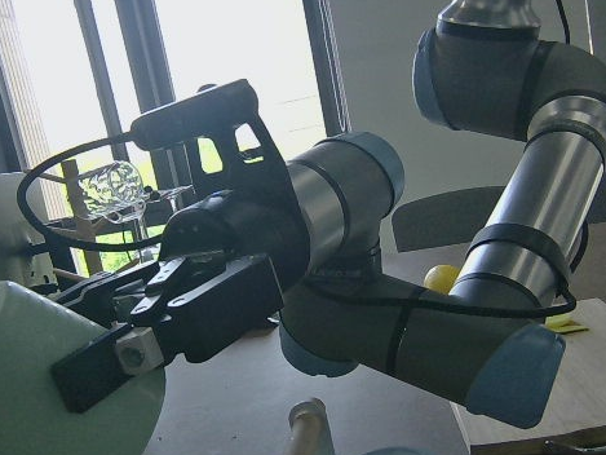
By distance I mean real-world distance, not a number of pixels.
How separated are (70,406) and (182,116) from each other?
0.530 feet

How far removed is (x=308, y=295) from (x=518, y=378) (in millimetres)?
134

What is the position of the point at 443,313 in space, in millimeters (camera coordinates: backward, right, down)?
(-348, 81, 50)

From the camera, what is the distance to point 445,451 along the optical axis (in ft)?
1.811

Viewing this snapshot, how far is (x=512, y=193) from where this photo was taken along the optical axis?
43.3cm

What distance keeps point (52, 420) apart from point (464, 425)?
44.2 cm

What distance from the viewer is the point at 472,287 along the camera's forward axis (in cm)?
37.3

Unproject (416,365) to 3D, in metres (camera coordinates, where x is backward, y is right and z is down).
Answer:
(-0.349, 0.066, 0.080)

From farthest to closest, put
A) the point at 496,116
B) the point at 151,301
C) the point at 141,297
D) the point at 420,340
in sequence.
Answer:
the point at 496,116
the point at 420,340
the point at 141,297
the point at 151,301

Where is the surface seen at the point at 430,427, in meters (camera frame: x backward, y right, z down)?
(-0.600, 0.128, 0.200)

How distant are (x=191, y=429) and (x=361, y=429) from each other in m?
0.205

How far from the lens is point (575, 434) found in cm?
52.8

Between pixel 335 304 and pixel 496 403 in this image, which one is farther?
pixel 335 304

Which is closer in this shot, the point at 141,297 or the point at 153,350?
the point at 153,350

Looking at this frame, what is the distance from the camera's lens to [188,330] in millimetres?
227

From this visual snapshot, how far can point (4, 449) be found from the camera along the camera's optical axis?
0.211 m

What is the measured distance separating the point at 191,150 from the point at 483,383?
0.206 metres

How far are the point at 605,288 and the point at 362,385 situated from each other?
1.402ft

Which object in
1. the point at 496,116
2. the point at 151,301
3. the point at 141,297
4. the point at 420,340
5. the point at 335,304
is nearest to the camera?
the point at 151,301

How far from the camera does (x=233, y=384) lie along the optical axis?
800mm

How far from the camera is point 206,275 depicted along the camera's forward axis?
271 millimetres

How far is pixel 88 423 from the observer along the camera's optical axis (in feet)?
0.727
